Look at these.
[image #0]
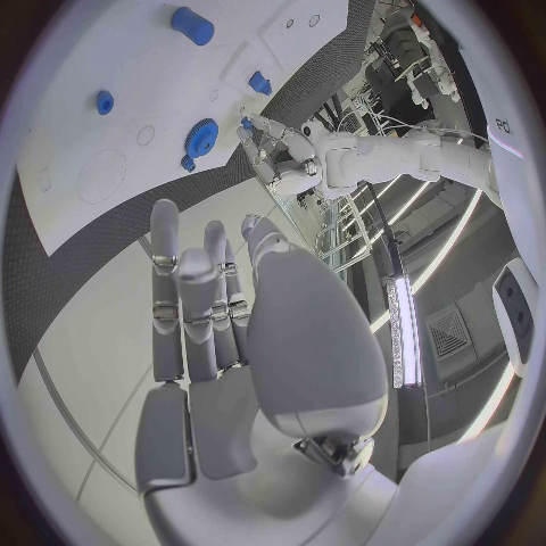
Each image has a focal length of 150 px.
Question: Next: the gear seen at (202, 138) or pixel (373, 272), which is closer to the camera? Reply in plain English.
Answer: Should be the gear seen at (202, 138).

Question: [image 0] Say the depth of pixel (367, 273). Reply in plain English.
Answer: Its depth is about 221.3 centimetres.

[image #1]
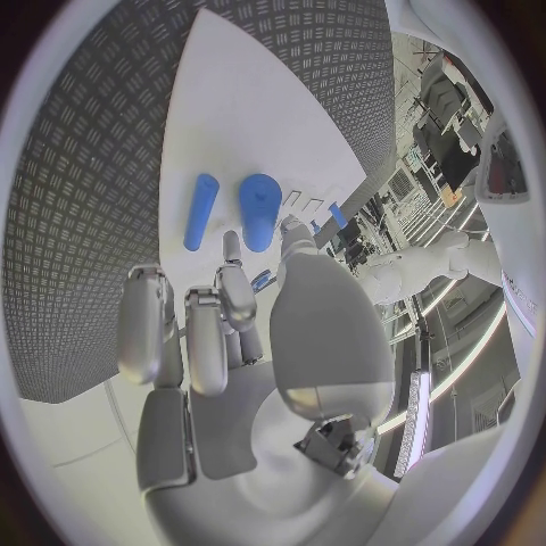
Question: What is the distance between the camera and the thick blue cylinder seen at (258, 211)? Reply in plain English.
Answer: Around 11.0 centimetres.

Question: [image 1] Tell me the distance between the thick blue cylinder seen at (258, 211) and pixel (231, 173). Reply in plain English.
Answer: 3.1 centimetres or so.

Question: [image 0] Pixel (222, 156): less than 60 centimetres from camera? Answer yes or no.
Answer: Yes

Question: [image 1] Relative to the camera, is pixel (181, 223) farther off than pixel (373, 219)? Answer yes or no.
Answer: No

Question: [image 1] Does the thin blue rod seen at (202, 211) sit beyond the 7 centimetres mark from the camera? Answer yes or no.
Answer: Yes

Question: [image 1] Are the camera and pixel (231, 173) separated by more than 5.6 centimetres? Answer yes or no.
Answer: Yes

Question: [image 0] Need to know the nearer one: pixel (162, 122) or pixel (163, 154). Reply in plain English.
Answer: It's pixel (162, 122).

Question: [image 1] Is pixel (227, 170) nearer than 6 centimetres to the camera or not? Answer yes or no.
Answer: No

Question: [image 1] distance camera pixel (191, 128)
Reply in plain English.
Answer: 6.2 centimetres.

